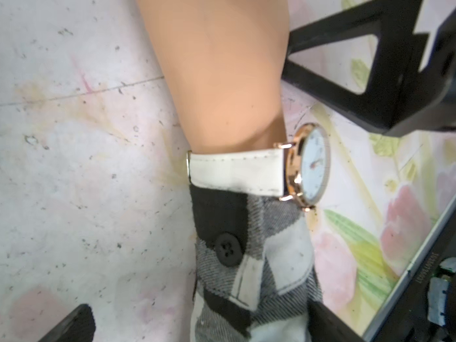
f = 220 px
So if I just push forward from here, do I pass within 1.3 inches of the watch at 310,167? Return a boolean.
False
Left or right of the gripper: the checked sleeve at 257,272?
right
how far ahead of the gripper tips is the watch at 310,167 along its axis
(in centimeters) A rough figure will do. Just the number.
2
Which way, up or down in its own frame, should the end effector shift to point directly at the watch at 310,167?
up
